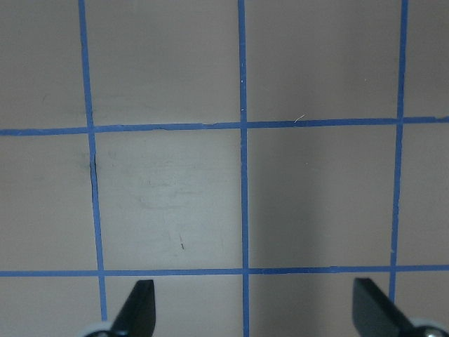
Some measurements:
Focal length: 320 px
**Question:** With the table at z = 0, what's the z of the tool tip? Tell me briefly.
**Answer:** The drop is 36 cm.

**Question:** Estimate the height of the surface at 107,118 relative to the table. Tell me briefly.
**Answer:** It's 0 cm up.

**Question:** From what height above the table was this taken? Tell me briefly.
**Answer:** The camera is at 51 cm.

